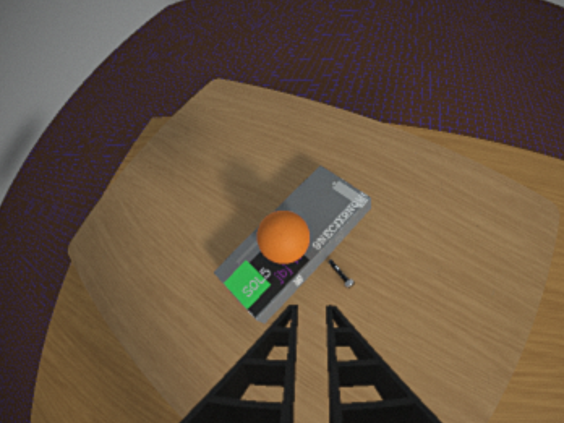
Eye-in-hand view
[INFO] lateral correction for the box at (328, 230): right
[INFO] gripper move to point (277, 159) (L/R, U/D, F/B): left: 1.6 inches, up: 0.2 inches and forward: 9.4 inches
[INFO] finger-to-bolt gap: 5.2 inches
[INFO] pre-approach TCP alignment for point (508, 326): right: 6.7 inches and down: 3.4 inches
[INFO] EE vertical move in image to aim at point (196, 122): up
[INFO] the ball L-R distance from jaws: left: 0.9 inches
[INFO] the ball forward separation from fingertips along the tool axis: 3.7 inches
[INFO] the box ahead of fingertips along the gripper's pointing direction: 5.2 inches
